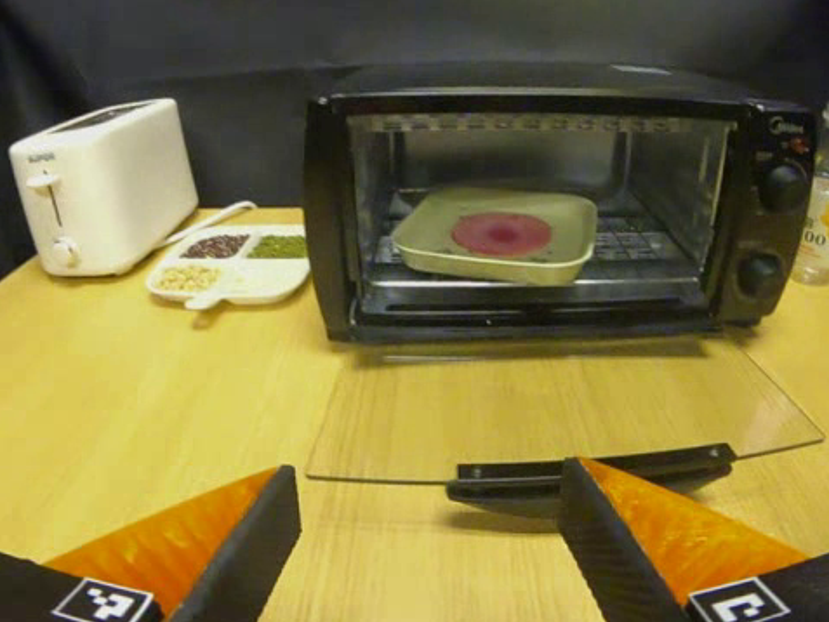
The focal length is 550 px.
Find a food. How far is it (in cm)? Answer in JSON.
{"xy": [508, 235], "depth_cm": 42.1}
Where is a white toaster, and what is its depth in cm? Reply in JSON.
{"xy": [106, 183], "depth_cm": 44.2}
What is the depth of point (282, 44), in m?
0.656
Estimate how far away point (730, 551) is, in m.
0.084
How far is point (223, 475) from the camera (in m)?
0.266
